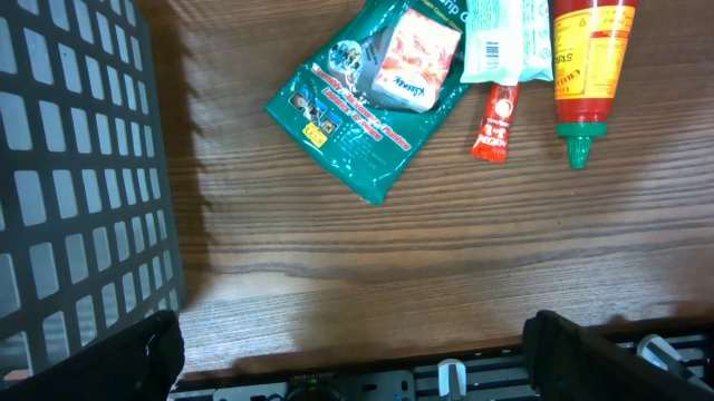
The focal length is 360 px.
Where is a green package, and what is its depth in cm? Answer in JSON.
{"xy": [365, 100], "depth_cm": 32.7}
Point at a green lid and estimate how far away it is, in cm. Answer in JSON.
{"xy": [578, 133], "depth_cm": 32.3}
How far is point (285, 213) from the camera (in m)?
0.363
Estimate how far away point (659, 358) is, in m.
0.353
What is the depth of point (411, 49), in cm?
30.9
